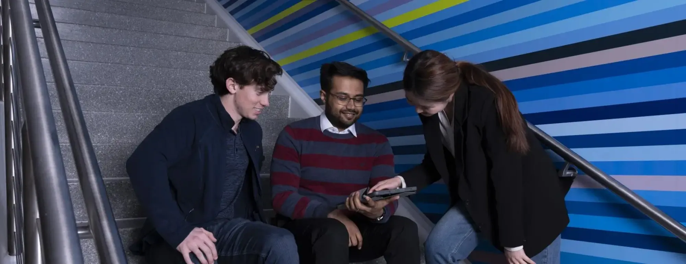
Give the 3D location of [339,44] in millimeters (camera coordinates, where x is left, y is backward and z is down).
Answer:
(20, -2898, -441)

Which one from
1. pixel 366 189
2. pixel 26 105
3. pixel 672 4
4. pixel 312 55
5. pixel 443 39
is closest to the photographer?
pixel 26 105

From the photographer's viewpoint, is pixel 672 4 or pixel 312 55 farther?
pixel 312 55

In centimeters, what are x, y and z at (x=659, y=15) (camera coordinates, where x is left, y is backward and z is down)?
(-89, -162, -33)

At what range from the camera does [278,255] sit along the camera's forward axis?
168cm

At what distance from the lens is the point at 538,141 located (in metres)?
1.89

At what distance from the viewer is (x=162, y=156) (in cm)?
169

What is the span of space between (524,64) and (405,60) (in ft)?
1.87

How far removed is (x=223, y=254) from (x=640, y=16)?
142cm

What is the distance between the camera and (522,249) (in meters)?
1.78

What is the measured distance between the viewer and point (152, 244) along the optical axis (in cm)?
179

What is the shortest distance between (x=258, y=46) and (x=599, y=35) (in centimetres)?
236

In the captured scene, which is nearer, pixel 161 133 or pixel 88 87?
pixel 161 133

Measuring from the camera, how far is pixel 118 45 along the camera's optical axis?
11.0 feet

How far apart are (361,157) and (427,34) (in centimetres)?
59

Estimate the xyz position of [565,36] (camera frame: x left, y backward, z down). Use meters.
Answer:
(-0.72, -1.88, -0.31)

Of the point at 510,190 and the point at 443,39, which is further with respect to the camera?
the point at 443,39

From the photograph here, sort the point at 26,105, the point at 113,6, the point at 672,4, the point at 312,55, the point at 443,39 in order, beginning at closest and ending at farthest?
the point at 26,105
the point at 672,4
the point at 443,39
the point at 312,55
the point at 113,6

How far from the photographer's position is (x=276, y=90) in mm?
3455

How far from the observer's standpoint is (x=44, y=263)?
1.86 feet

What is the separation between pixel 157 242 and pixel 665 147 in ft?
5.04

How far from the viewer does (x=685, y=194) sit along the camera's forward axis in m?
1.64

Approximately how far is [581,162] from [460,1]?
0.79 meters
